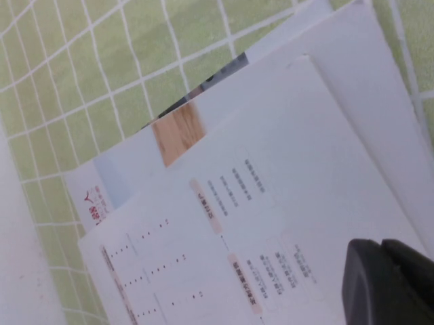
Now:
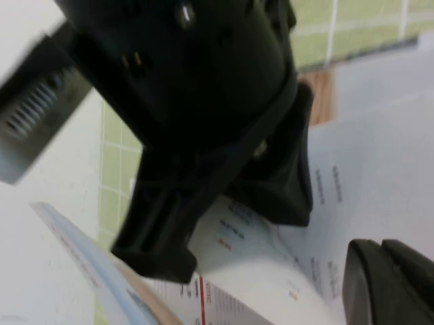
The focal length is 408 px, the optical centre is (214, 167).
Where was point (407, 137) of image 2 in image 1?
[270, 146]
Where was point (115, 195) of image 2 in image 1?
[65, 272]
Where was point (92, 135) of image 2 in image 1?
[24, 222]
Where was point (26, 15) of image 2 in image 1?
out of view
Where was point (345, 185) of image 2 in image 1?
[242, 202]
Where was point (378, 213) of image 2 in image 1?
[274, 219]
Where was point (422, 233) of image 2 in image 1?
[312, 226]
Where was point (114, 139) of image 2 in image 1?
[45, 218]
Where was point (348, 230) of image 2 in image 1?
[259, 242]
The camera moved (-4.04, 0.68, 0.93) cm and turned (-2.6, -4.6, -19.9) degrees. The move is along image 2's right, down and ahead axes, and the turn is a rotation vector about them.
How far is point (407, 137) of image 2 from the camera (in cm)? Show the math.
In image 1: (270, 146)
Lens distortion: small
Without the rotation = (270, 146) rotated by (2.6, 4.6, 19.9) degrees = (310, 154)
Disparity in x = 310 - 407 = -97 px
Pixels from centre = 310 - 214 = 96 px
Depth = (focal length · move right - pixels from centre · move ahead) / disparity = (408 · (-4.04) - 96 · 0.93) / (-97) = (-1648.32 - 89.28) / (-97) = -1737.6 / (-97) = 17.9 cm
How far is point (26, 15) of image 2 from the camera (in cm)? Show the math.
In image 1: out of view, so can't triangulate
Depth ≈ 40.3 cm
